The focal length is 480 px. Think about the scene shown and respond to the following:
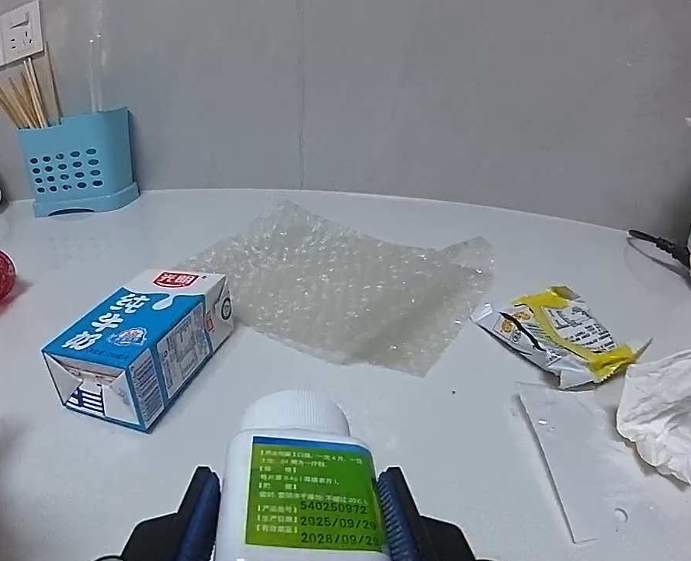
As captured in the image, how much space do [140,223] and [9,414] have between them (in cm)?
32.9

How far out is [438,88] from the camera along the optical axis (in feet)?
1.74

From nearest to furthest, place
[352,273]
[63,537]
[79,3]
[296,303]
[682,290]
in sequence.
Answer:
[63,537] < [296,303] < [352,273] < [682,290] < [79,3]

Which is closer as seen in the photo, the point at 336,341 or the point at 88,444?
the point at 88,444

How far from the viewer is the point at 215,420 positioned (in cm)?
23.8

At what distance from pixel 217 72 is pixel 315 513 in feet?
1.90

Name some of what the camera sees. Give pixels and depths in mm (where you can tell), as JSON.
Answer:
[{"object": "clear plastic strip", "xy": [571, 457]}, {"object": "crumpled tissue", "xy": [671, 410], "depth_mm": 217}, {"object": "yellow snack wrapper", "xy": [563, 329], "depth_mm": 308}, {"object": "white pill bottle", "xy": [300, 519], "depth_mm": 95}]

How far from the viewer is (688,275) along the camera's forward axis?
1.509 ft

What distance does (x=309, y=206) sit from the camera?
56.0 centimetres

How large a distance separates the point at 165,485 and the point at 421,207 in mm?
447

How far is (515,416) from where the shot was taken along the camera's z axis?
248 mm

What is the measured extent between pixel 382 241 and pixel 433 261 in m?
0.06

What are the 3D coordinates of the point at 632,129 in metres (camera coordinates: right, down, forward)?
(0.358, -0.203, 0.502)

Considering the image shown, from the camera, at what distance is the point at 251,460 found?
0.11m

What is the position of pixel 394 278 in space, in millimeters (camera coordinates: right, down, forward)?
(38, -2, 375)

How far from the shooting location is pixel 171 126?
595 mm

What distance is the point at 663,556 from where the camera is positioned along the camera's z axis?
159 millimetres

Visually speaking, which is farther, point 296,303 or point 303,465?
point 296,303
